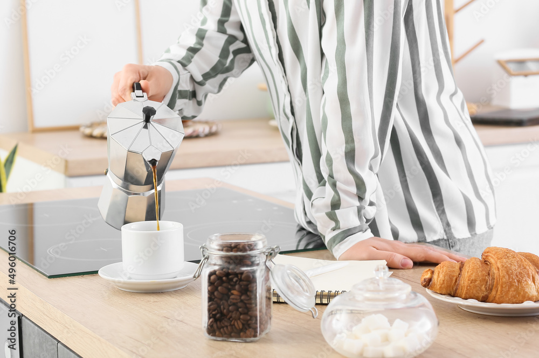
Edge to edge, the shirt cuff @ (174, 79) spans 0.07 m.
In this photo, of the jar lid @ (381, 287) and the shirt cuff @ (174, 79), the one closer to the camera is the jar lid.
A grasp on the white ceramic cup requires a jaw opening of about 0.08 m.
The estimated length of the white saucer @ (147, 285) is 0.13 m.
